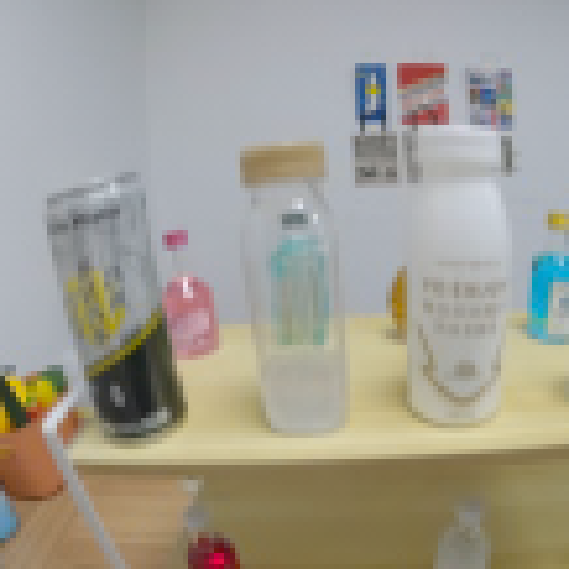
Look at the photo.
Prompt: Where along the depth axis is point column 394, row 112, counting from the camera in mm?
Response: Its depth is about 1848 mm.

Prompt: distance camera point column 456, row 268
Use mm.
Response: 194 mm from the camera.

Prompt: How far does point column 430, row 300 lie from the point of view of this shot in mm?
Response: Roughly 205 mm from the viewpoint.

